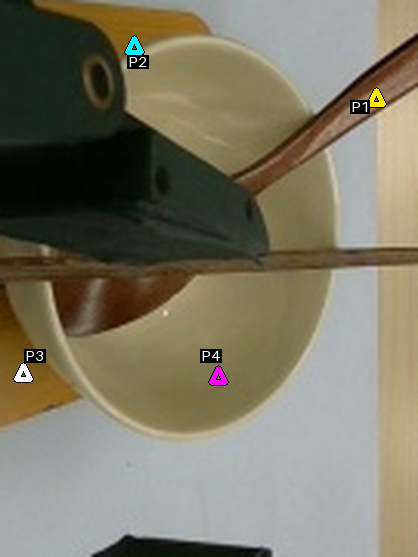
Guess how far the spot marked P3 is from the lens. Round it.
24 cm
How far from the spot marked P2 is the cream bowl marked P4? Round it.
13 cm
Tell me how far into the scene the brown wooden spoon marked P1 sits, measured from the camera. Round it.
23 cm
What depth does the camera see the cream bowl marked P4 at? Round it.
24 cm
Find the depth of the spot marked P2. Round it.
26 cm
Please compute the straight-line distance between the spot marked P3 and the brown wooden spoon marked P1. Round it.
15 cm
